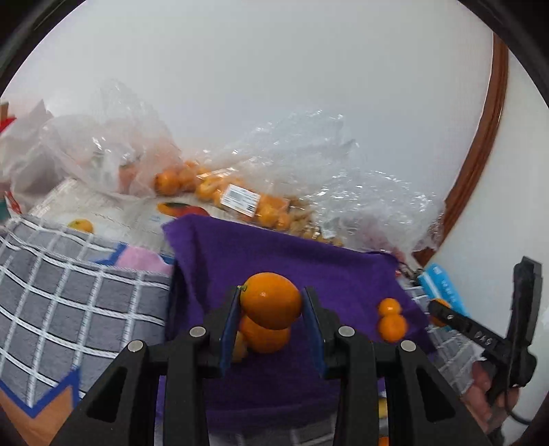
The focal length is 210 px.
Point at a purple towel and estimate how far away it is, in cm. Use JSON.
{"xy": [277, 389], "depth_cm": 14.1}
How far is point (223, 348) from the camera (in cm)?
7.1
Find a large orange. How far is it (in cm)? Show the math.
Position in the image: (269, 299)
Opposite edges: (248, 278), (292, 321)
Apparent span = √((292 - 248)² + (321 - 278)²) = 62 px
Physical span ≈ 3.4 cm
Depth = focal length · physical span / apparent span = 210 · 3.4 / 62 = 11.5 cm
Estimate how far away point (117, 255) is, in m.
0.178
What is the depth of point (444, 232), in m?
0.537
